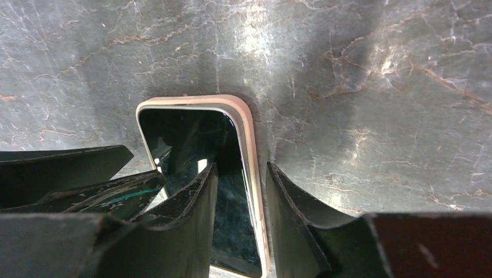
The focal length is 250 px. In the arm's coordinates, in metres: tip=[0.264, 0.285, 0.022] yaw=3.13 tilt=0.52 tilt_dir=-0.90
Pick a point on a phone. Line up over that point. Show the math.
Phone: pixel (197, 131)
Spot straight below the gripper: (241, 168)
Error right in the picture ≈ -0.028 m
Error up in the picture ≈ 0.020 m
Picture right, in the arm's axes = (cos(yaw), sin(yaw)) = (cos(3.13), sin(3.13)) = (-1.000, 0.012)
Picture up, in the arm's axes = (-sin(yaw), cos(yaw)) = (-0.012, -1.000)
Move = error right × picture right + error up × picture up = -0.028 × (-1.000, 0.012) + 0.020 × (-0.012, -1.000) = (0.028, -0.020) m
Target = tip + move = (0.264, 0.285) + (0.028, -0.020) = (0.292, 0.265) m
Distance to move = √(0.028² + (-0.020)²) = 0.034 m
Lined up already (within 0.02 m)? 0.034 ≥ 0.02, so no
